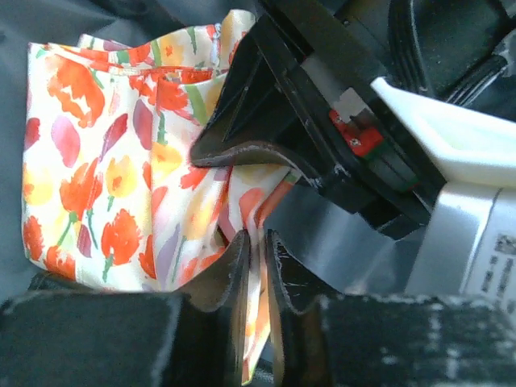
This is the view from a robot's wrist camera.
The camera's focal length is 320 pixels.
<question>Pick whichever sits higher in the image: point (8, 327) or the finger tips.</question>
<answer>the finger tips</answer>
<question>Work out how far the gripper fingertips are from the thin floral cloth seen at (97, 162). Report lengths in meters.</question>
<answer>0.142</answer>
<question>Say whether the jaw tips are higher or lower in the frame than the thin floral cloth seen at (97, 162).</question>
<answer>lower</answer>
